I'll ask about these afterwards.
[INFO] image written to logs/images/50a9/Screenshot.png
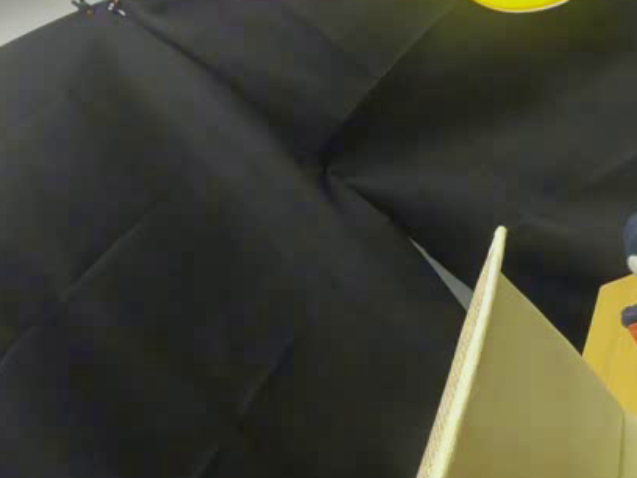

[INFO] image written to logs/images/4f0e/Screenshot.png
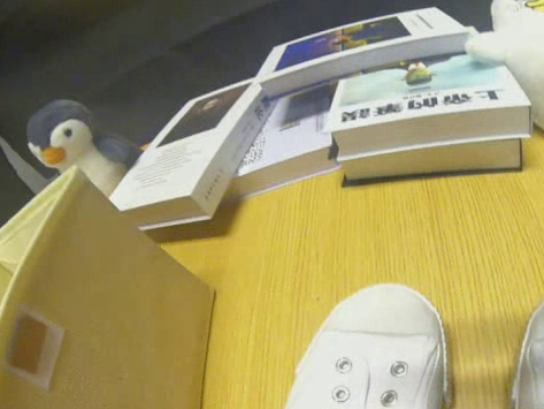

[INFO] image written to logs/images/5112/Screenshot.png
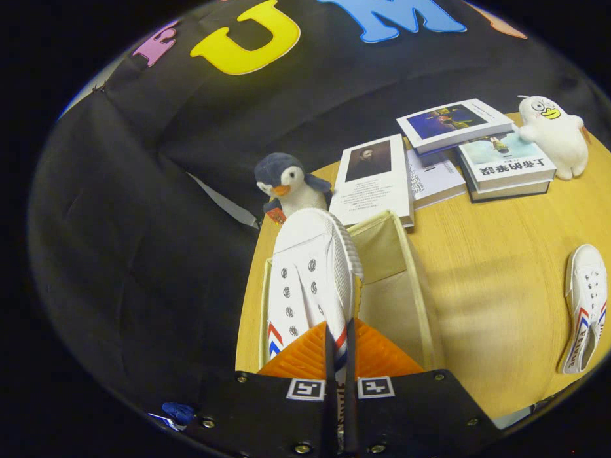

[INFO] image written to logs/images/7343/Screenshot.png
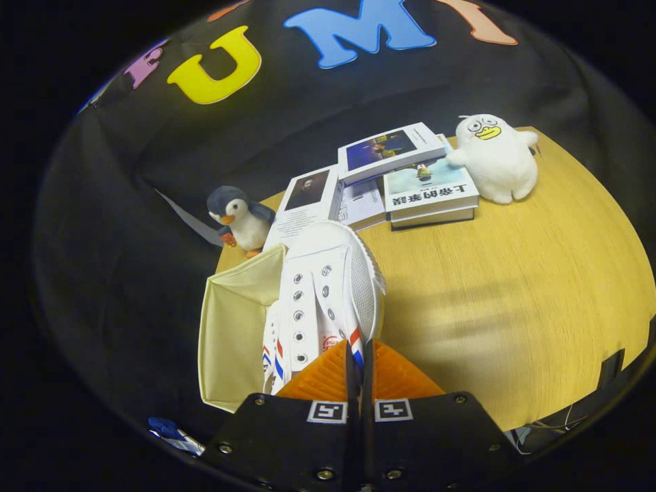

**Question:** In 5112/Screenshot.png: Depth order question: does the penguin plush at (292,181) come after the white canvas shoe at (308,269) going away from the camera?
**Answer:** yes

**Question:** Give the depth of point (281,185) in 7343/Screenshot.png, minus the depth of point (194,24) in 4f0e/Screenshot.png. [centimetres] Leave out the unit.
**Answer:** 20.5

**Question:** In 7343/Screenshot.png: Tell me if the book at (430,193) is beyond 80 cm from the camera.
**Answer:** no

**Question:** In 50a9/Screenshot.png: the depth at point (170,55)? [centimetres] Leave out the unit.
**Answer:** 98.0

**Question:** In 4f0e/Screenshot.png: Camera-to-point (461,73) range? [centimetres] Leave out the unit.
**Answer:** 30.7

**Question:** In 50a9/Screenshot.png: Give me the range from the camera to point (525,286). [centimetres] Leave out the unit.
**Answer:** 100.6

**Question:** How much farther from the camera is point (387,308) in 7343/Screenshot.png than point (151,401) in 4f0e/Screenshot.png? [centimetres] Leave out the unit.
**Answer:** 14.7

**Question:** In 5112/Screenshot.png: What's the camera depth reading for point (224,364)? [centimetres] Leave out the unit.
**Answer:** 69.5

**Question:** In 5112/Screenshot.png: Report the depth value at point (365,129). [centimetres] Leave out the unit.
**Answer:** 63.6

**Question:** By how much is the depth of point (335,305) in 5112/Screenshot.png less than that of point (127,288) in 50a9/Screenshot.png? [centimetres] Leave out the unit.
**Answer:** 62.4

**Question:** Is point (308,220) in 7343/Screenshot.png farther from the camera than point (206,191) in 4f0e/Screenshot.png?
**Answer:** yes

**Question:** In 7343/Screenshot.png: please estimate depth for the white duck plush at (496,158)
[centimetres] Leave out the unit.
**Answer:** 27.7

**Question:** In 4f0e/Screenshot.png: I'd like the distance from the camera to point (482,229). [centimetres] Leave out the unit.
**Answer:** 24.9

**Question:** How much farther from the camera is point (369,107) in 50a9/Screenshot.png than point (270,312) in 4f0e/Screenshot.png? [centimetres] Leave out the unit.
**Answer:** 64.4

